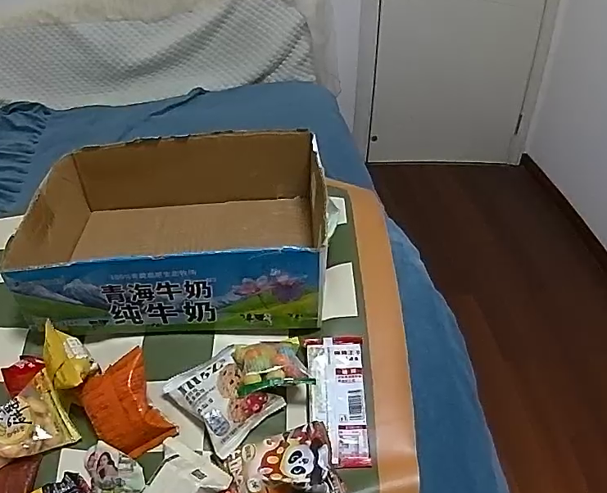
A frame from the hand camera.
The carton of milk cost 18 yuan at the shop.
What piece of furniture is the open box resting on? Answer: A bed
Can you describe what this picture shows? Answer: An open, empty carton sits on a checked mat on a blue-covered bed, with assorted snack packets in front of it and a white door in the background.
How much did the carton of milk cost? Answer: 18 yuan
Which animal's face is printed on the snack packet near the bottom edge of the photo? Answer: Panda
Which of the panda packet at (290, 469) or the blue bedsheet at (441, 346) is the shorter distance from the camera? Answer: panda packet
